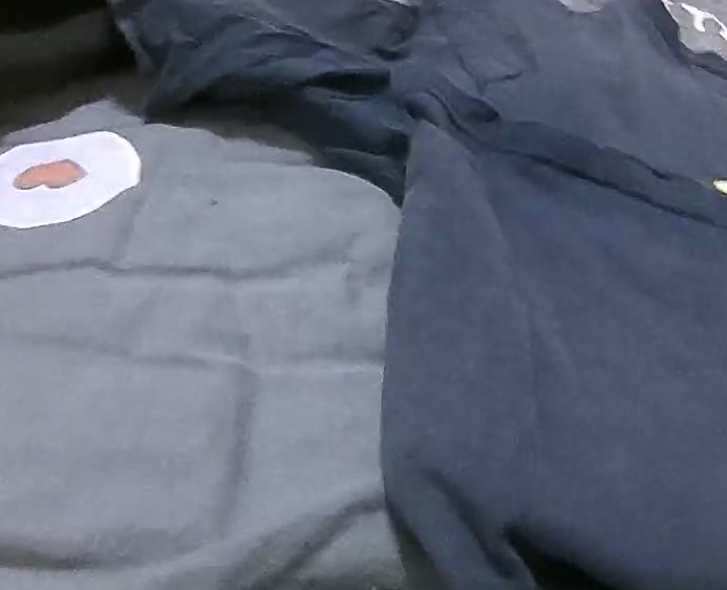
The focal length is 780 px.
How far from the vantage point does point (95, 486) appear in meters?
0.18

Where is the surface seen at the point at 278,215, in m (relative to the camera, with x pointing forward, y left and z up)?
(0.272, 0.030, 0.028)

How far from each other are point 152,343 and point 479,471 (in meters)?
0.10

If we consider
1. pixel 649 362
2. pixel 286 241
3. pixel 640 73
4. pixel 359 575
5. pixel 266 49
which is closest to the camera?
pixel 359 575

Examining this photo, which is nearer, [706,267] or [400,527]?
[400,527]

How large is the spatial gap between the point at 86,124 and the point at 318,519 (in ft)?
0.71

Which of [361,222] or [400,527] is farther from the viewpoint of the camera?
[361,222]

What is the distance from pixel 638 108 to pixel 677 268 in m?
0.14

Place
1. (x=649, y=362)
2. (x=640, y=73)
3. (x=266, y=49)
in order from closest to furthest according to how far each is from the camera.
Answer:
(x=649, y=362) < (x=266, y=49) < (x=640, y=73)

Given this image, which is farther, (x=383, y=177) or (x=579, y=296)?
(x=383, y=177)

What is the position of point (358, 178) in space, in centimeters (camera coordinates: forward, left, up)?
(29.5, 0.3, 4.4)

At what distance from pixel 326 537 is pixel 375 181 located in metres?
0.15

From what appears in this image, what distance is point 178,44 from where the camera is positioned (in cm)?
30.4

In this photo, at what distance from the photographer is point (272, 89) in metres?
0.30

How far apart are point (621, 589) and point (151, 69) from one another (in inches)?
10.54

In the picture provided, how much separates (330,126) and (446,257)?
0.311 feet

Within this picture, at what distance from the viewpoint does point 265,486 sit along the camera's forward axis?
19.0 cm

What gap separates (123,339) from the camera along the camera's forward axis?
220mm

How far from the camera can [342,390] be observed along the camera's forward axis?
21.7 centimetres

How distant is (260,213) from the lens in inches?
10.73

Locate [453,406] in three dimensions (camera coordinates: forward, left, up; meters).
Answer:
(0.184, -0.021, -0.026)

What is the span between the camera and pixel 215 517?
0.592 ft

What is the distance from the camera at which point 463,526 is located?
0.532ft
